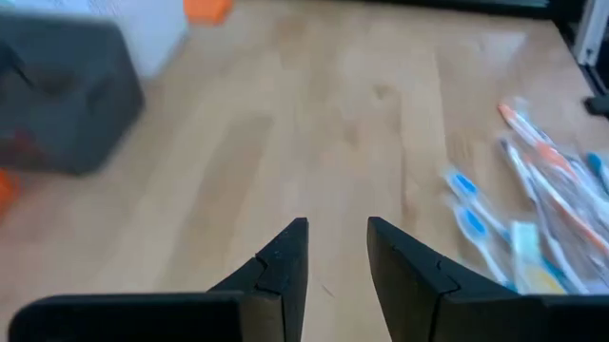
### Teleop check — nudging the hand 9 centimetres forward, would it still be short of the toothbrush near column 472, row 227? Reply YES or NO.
YES

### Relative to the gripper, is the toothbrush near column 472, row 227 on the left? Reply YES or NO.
NO

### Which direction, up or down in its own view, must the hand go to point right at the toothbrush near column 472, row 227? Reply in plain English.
Shift down, then it points at the toothbrush near column 472, row 227.

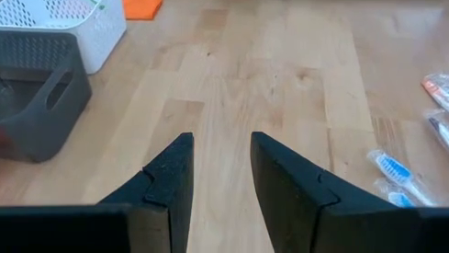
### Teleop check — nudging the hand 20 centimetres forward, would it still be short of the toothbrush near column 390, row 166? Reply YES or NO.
NO

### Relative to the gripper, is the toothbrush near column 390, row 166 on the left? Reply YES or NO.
NO

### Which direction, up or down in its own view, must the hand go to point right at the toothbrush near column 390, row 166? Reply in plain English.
Shift down, then it points at the toothbrush near column 390, row 166.

